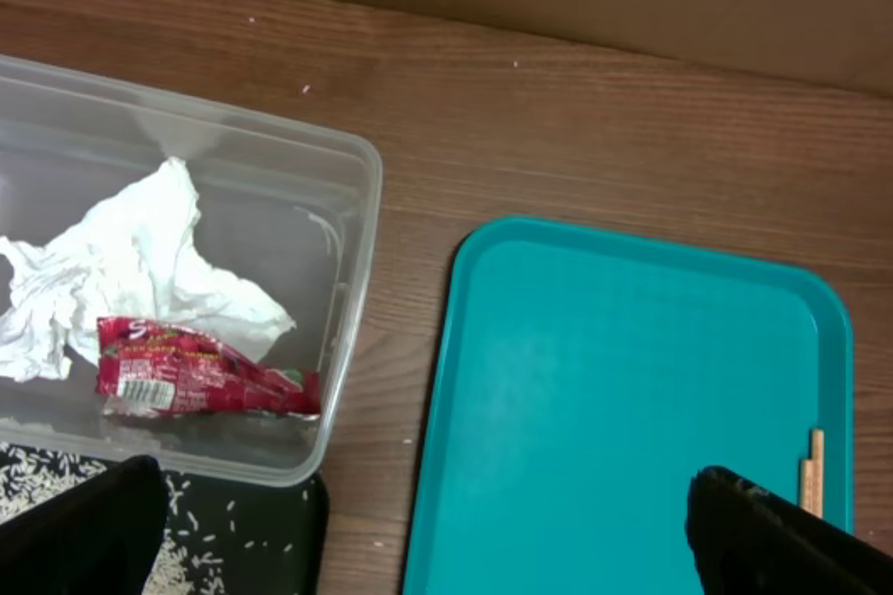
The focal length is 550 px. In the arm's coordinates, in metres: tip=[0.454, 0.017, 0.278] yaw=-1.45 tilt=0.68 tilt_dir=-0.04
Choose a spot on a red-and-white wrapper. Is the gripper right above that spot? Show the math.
Red-and-white wrapper: at (201, 380)
Spot straight below the gripper: (374, 430)
Error right in the image ≈ -0.106 m
Error up in the image ≈ 0.030 m
Image right, in the arm's axes = (cos(yaw), sin(yaw)) = (cos(-1.45), sin(-1.45)) = (0.121, -0.993)
Image up, in the arm's axes = (-sin(yaw), cos(yaw)) = (0.993, 0.121)
Move = error right * image right + error up * image up = -0.106 * (0.121, -0.993) + 0.030 * (0.993, 0.121) = (0.017, 0.109) m
New position = tip + move = (0.454, 0.017) + (0.017, 0.109) = (0.471, 0.126) m
Length of the move = sqrt(0.017^2 + 0.109^2) = 0.110 m
Lined up (within 0.02 m)? 0.110 >= 0.02, so no
